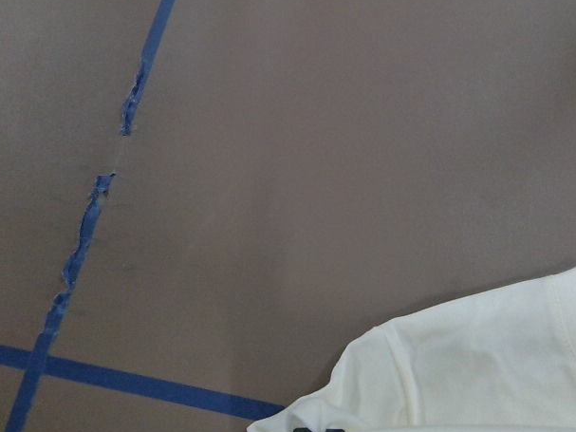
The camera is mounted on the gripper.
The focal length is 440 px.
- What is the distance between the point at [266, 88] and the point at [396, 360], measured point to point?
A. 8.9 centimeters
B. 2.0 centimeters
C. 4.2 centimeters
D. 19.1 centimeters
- D
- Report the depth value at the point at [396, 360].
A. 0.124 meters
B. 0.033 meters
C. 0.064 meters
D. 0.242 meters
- D
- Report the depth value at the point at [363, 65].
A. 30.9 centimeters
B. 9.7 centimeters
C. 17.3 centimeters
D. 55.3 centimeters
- A
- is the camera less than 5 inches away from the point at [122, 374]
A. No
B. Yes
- A
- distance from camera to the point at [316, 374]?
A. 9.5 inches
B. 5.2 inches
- A
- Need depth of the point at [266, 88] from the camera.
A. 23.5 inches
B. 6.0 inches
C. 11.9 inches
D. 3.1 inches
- C
